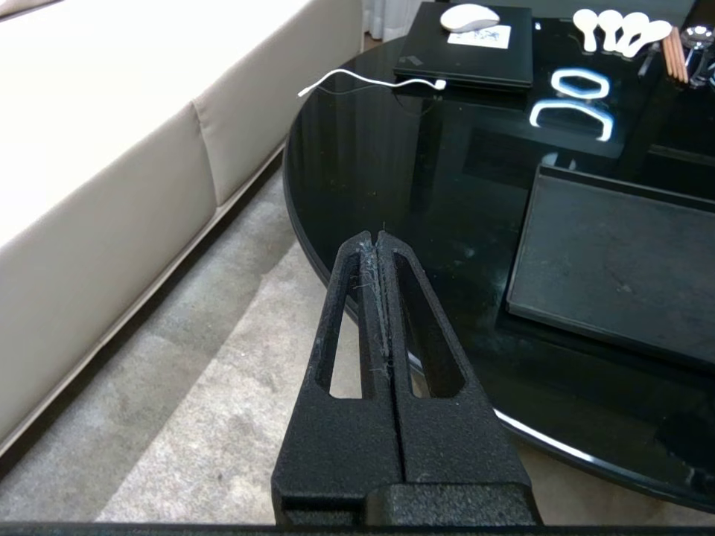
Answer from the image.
For my depth test, please say which of the tray at (660, 275) and the surface at (35, 127) is the farther object.
The surface at (35, 127) sits farther back.
Say the depth of the surface at (132, 403).
It's 0.896 m away.
Under 1 m from the camera, the surface at (378, 135)?
yes
The surface at (710, 345) vs the surface at (308, 318), which is nearer the lens?
Pretty sure it's the surface at (710, 345).
